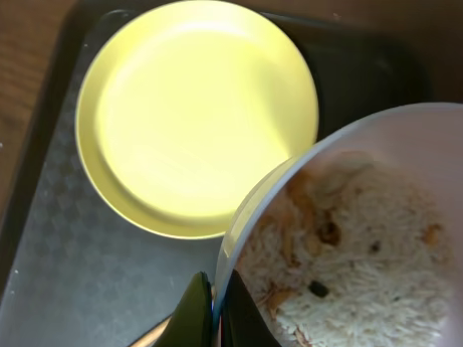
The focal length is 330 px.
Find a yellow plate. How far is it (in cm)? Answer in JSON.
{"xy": [198, 106], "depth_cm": 26.4}
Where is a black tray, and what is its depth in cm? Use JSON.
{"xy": [88, 277], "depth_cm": 26.5}
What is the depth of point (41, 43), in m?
0.294
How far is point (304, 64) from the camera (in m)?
0.249
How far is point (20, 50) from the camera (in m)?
0.296
